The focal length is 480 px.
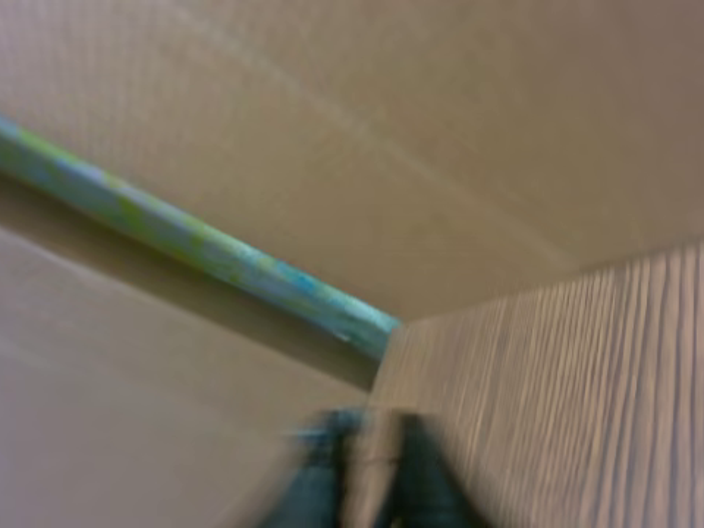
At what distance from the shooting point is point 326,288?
435 mm

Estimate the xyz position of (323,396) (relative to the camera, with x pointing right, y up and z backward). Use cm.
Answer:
(-2.5, -11.9, -43.2)

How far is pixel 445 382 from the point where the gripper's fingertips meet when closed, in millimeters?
273

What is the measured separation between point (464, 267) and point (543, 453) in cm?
12.3

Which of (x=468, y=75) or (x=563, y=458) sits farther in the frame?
(x=563, y=458)

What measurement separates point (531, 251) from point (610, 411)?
3.77 inches

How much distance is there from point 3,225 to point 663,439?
1.439ft

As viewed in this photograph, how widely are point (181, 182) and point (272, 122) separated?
11.9cm

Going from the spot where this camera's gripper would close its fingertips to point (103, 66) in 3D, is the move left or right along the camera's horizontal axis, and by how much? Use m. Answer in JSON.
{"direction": "left", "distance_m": 0.130}

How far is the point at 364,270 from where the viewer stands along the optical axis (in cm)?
37.1

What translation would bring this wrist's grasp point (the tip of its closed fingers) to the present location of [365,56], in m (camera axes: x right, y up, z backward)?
(-0.001, 0.116, -0.092)

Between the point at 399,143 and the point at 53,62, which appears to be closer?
the point at 399,143

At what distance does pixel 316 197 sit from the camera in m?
0.293

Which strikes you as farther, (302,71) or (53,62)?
(53,62)

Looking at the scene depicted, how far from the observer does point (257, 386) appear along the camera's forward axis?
41.1cm

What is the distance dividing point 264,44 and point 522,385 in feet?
0.751

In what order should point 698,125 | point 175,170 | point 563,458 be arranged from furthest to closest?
point 175,170
point 563,458
point 698,125

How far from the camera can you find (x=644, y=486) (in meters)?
0.190

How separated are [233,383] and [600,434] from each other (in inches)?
11.23

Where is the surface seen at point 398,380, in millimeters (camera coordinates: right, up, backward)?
(41, -102, -417)

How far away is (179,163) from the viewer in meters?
0.310

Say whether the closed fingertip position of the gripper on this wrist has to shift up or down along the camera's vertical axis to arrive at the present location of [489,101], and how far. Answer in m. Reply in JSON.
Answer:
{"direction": "up", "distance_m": 0.099}

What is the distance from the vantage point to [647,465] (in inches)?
7.59

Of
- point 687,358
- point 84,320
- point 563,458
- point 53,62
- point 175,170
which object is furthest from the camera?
point 84,320

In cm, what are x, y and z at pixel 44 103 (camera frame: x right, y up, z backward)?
(-18.1, 9.5, -29.4)

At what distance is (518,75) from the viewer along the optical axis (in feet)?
0.563

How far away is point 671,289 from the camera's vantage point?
219 millimetres
